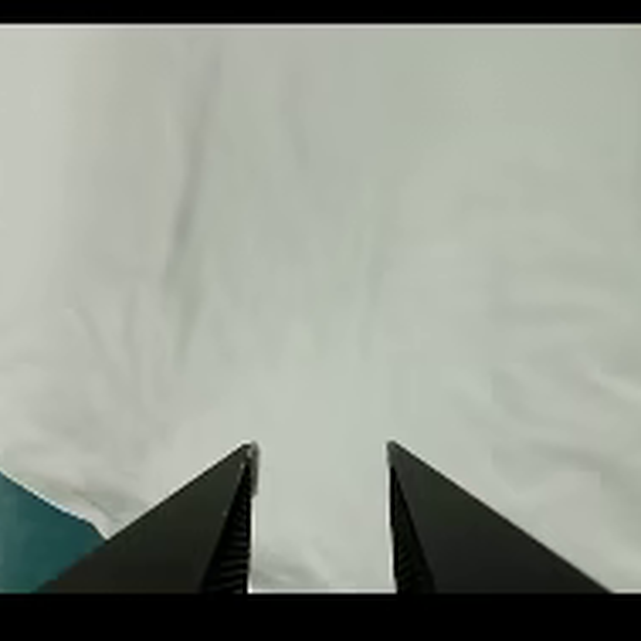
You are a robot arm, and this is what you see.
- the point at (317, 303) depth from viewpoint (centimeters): 37.5
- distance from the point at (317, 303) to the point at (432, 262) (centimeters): 6.0
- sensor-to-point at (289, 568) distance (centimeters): 39.9
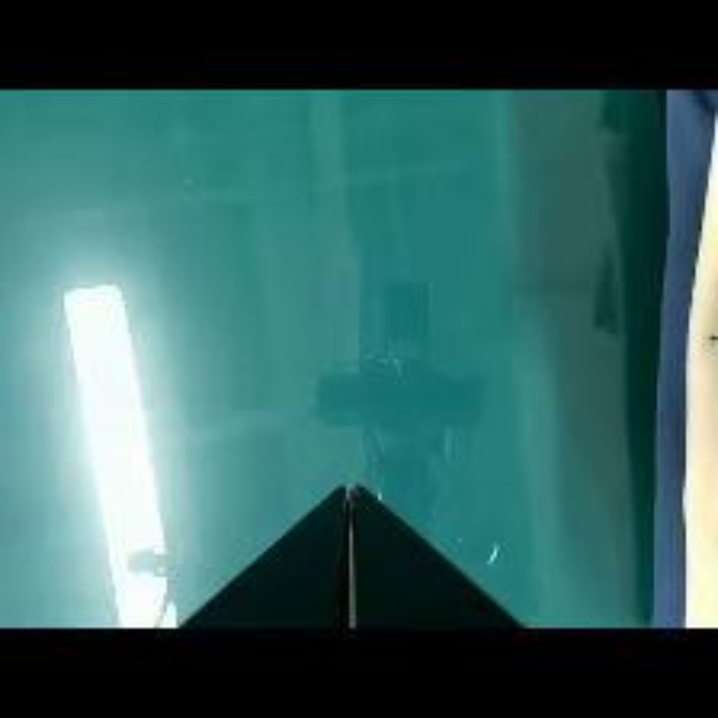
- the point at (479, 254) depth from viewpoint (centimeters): 36.4
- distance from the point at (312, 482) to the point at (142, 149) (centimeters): 18.6
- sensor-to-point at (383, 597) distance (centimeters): 11.8
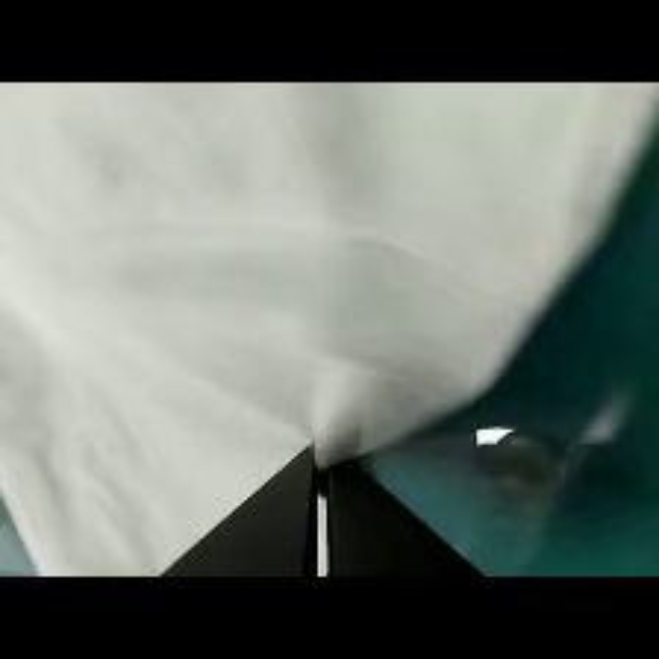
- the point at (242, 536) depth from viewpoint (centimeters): 11.8
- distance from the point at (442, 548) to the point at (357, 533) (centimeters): 1.5
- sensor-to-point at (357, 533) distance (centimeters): 12.0
